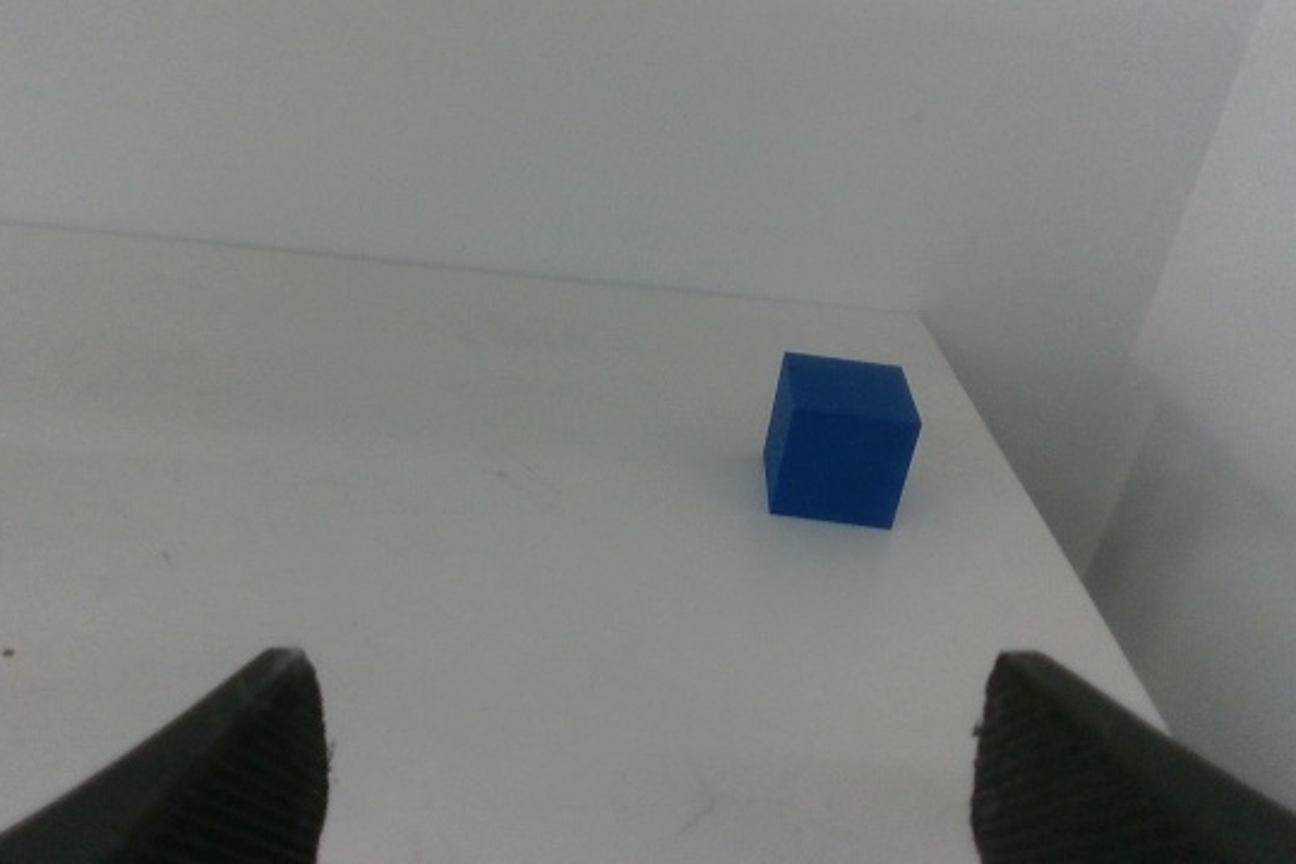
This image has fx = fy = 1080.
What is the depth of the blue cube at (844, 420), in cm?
46.7
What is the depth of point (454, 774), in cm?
31.5
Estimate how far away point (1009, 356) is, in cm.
68.9
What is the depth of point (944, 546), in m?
0.452
